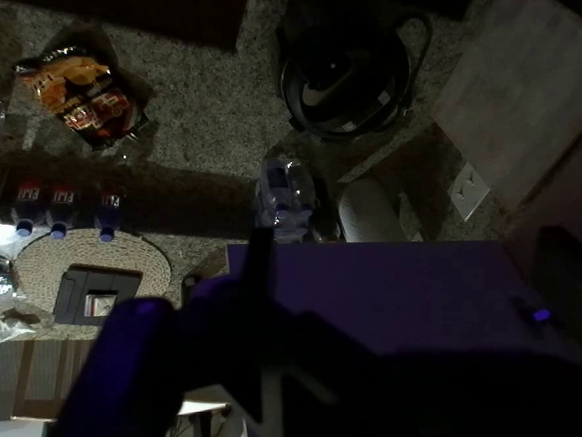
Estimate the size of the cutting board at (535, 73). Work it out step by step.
Real size ≈ 36.4 cm
Edge pixels: (473, 165), (576, 14)
Size in pixels = √((576 - 473)² + (165 - 14)²) = 183 px
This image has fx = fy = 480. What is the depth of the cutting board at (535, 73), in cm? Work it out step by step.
Distance = focal length × real size / size in pixels = 480 × 36.4 / 183 = 95.5 cm
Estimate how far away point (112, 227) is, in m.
1.120
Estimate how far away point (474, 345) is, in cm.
56.6
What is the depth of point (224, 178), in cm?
126.4
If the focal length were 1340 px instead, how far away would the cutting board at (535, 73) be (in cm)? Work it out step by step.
Distance = focal length × real size / size in pixels = 1340 × 36.4 / 183 = 266.5 cm
